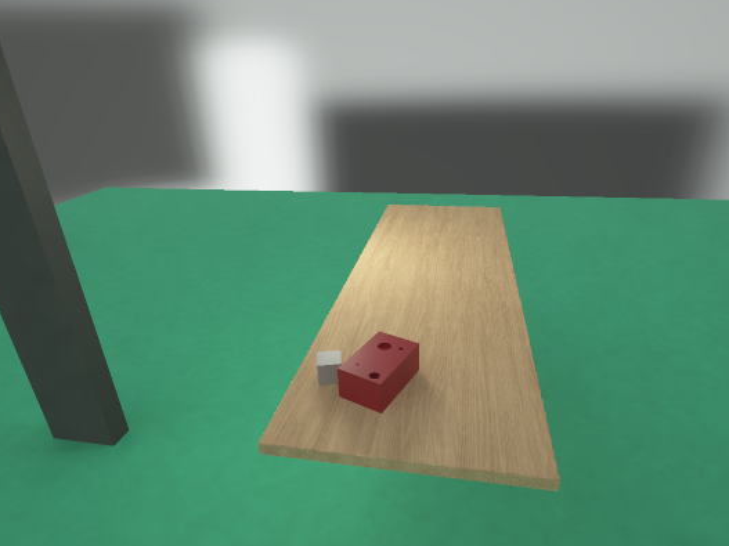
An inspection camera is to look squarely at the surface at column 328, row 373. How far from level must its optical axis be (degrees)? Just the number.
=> 0
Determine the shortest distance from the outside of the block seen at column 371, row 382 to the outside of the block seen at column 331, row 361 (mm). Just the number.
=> 20
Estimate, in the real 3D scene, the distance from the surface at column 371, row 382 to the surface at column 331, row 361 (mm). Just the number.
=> 135
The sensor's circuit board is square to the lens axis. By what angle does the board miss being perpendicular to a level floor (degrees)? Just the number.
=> 24
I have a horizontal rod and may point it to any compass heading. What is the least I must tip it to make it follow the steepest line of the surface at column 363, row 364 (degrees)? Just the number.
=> 0
